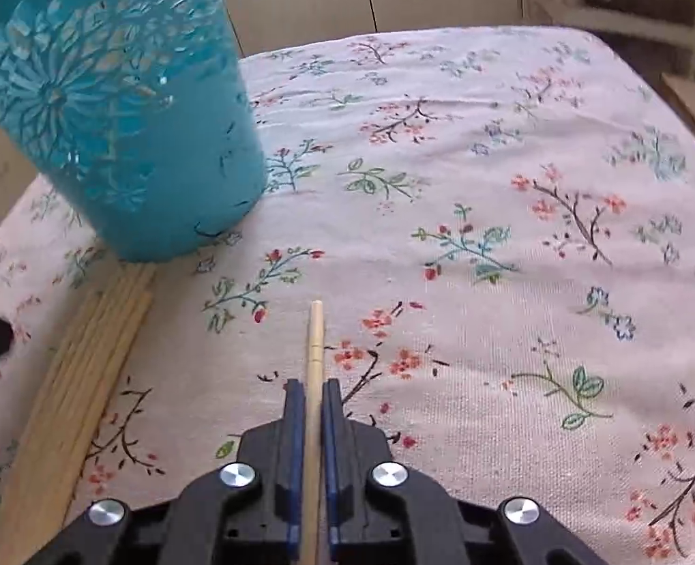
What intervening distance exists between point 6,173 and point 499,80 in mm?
1383

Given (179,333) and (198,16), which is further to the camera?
(179,333)

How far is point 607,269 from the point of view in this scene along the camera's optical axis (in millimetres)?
144

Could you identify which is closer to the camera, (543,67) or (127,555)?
(127,555)

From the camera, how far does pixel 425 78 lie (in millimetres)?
262

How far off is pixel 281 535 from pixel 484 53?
32.6cm

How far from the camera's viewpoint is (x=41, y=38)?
9.5 centimetres

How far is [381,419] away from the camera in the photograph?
129mm

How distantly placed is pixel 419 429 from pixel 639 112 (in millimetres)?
236

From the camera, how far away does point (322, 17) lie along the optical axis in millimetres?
919

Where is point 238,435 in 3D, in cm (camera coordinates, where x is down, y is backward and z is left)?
(5.2, -13.2, 3.6)

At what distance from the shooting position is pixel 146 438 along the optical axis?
136mm

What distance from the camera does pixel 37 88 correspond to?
10.8cm

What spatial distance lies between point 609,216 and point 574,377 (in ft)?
0.27

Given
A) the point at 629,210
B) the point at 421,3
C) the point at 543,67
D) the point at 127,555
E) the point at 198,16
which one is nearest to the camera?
the point at 127,555

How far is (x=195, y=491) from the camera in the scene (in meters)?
0.07

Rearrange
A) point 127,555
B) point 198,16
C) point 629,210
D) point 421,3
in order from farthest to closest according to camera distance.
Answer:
point 421,3
point 629,210
point 198,16
point 127,555

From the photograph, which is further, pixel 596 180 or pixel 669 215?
pixel 596 180

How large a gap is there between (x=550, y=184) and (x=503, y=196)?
26 millimetres

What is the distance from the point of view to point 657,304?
12.8cm

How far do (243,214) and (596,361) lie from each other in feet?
0.56

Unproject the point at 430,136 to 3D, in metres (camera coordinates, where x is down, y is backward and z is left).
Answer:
(-0.080, -0.218, -0.046)

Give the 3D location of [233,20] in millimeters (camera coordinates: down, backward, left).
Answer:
(-706, -936, 290)
